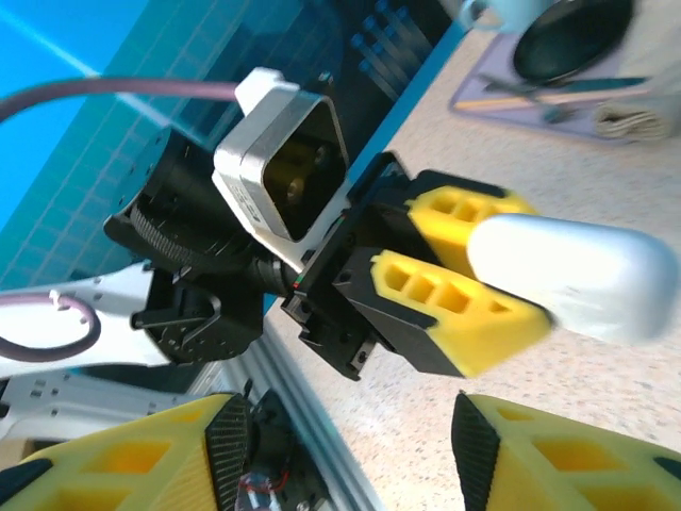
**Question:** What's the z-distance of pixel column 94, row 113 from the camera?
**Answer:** roughly 23.3 in

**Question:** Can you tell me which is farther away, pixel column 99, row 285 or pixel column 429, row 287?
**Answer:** pixel column 99, row 285

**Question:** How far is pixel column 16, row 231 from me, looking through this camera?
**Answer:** roughly 23.6 in

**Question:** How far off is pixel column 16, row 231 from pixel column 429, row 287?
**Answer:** roughly 26.6 in

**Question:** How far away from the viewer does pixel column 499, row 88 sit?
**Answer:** roughly 23.4 in

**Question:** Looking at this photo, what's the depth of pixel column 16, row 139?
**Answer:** roughly 22.0 in

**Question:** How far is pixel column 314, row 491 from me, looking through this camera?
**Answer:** roughly 19.7 in

